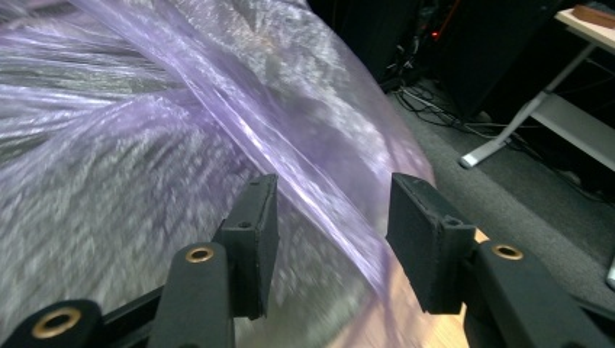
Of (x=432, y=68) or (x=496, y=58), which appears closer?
(x=496, y=58)

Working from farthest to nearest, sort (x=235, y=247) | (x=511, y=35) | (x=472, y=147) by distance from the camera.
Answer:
(x=472, y=147) > (x=511, y=35) > (x=235, y=247)

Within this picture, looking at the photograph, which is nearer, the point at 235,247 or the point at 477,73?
the point at 235,247

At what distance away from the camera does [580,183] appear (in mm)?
1708

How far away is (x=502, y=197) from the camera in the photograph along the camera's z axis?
4.950 ft

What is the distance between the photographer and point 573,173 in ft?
5.66

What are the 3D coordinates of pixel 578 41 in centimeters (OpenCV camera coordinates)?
(122.1, -59.9, 141.2)

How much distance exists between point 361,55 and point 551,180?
1230 millimetres

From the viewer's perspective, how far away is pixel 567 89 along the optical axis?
154.1 cm

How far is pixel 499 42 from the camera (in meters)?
1.42

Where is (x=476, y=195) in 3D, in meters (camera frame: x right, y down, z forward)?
(0.797, 0.098, 1.476)

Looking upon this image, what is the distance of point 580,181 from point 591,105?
0.44 metres

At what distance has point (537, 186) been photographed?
162.9 centimetres

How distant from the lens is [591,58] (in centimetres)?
137.7

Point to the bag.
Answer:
[147, 145]

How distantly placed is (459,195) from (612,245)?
0.77 meters

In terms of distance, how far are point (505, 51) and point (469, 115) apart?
330 millimetres

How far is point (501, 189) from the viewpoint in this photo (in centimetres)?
154.9
